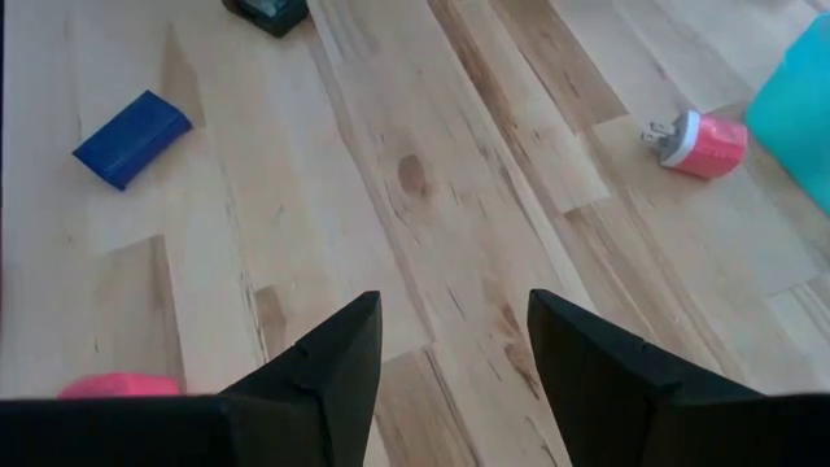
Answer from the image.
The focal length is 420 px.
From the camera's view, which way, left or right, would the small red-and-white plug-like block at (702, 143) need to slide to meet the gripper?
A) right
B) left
B
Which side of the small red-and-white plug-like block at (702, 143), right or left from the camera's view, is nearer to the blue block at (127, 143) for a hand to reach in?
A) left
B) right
A
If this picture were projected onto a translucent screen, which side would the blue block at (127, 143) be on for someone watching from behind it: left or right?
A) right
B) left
A
